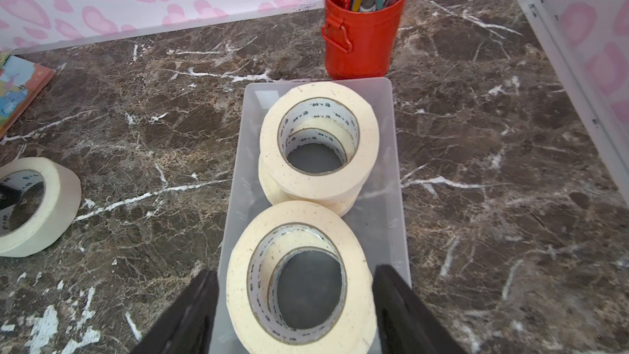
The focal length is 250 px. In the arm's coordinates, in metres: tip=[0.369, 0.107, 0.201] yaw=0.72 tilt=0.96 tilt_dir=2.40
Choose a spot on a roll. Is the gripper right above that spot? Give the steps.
Roll: pixel (296, 227)
Where the gripper would land: (318, 283)
Offset right in the image ≈ -0.015 m
Offset up in the image ≈ 0.042 m
Image right, in the arm's axes = (cos(yaw), sin(yaw)) = (cos(0.72), sin(0.72)) = (0.752, 0.659)
Image up, in the arm's axes = (-sin(yaw), cos(yaw)) = (-0.659, 0.752)
Move = offset right × image right + offset up × image up = -0.015 × (0.752, 0.659) + 0.042 × (-0.659, 0.752) = (-0.039, 0.022) m
New position = tip + move = (0.369, 0.107) + (-0.039, 0.022) = (0.330, 0.129) m
Length of the move = √((-0.039)² + 0.022²) = 0.045 m
Lined up (within 0.02 m)? 0.045 ≥ 0.02, so no
